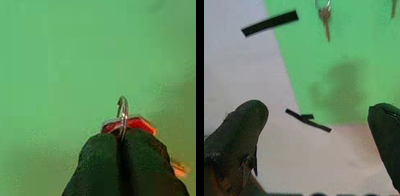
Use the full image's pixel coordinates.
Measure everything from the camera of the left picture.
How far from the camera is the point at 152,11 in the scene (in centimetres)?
14.5

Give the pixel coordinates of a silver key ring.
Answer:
(121,108)

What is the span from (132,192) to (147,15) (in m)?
0.104

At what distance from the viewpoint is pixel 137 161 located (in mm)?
74

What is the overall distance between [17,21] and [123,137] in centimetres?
13.4

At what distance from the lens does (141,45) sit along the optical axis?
15.5cm

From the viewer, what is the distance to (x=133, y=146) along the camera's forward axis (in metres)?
0.082

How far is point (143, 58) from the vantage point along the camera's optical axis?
15.7 cm

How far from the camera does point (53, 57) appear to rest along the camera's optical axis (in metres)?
0.190

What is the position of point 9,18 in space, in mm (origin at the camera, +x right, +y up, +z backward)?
(-60, 54, -195)

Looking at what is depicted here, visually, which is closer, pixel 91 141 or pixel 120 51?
pixel 91 141

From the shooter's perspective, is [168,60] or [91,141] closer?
[91,141]

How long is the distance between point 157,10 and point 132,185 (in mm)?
102

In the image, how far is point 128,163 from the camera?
7.6 centimetres

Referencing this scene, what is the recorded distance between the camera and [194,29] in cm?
13.9

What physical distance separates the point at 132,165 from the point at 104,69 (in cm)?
10.5

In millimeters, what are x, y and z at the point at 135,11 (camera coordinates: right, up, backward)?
(19, 44, -150)
